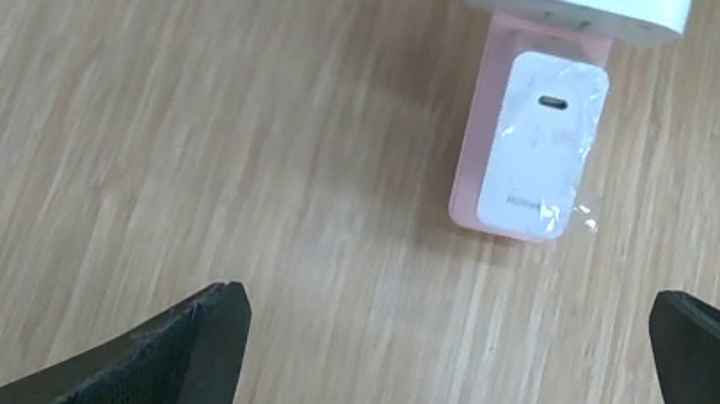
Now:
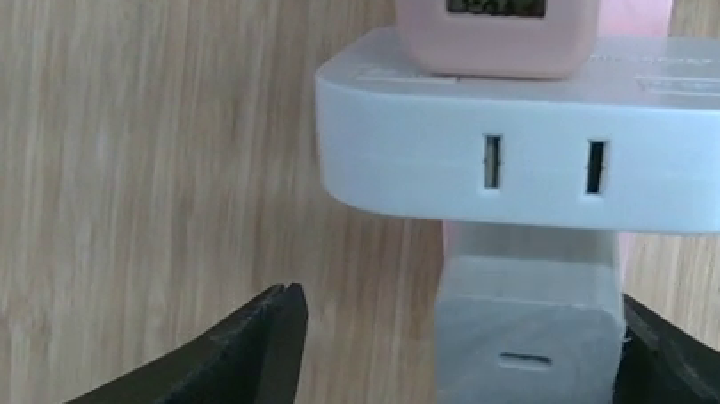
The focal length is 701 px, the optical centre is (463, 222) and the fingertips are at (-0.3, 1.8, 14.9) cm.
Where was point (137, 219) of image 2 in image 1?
[227, 134]
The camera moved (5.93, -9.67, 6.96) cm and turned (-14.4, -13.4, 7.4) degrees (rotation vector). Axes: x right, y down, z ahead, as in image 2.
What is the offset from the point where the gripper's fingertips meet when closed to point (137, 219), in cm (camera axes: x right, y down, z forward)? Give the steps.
Match in image 1: (227, 134)
Lens distortion: small
Without the rotation = (227, 134) rotated by (14.4, 13.4, -7.4) degrees = (370, -24)
Parallax in y = -24 - 219 = -243 px
Pixels from centre = -24 - 222 = -246 px
Depth = (focal length * move down - pixels from centre * move ahead) / parallax = (701 * (-9.67) - (-246) * 6.96) / (-243) = (-6778.67 - (-1712.16)) / (-243) = -5066.51 / (-243) = 20.8 cm
Right of the camera = (x - centre x) * depth / focal length = (137 - 463) * 20.8 / 701 = -9.7 cm
Down from the camera = (y - centre y) * depth / focal length = (219 - 222) * 20.8 / 701 = -0.1 cm
From the fingertips = (right, down, depth) - fingertips = (-9.7, -0.1, 20.8) - (-0.3, 1.8, 14.9) = (-9.4, -1.9, 5.9) cm
Between the fingers? no
